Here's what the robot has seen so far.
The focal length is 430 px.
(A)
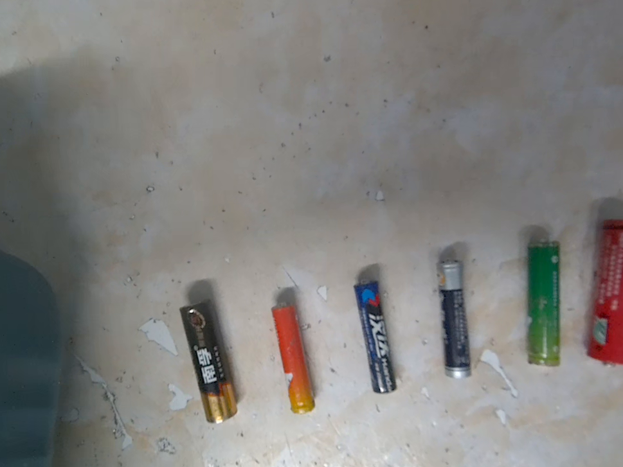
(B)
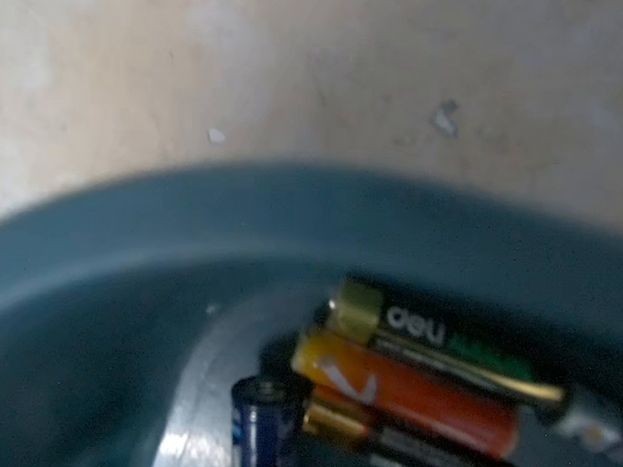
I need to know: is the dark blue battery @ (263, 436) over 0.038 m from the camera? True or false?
true
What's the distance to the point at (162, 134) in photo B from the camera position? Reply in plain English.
The depth at the point at (162, 134) in photo B is 0.090 m.
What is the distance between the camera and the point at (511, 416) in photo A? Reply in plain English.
The depth of the point at (511, 416) in photo A is 0.180 m.
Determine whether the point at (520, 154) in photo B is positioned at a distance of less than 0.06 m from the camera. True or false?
false
